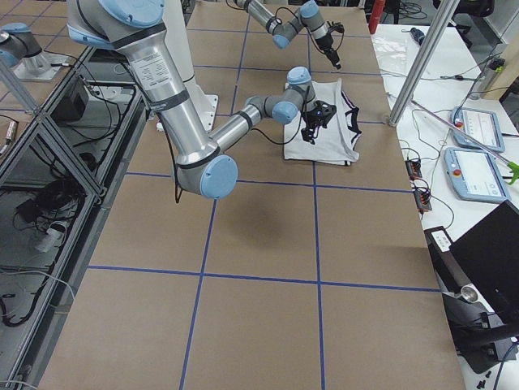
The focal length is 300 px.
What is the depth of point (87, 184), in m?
2.02
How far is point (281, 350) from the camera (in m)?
0.89
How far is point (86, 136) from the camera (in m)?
2.43
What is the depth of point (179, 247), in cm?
107.8
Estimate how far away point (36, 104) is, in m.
1.54
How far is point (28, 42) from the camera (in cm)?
159.0
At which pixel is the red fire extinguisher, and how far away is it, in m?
(376, 11), 2.023 m
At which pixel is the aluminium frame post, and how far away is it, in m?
(431, 49), 1.116 m
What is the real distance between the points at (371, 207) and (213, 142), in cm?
72.6
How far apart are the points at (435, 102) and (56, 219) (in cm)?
242.3
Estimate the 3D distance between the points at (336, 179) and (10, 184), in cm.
224.3
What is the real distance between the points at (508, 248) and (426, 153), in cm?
77.1
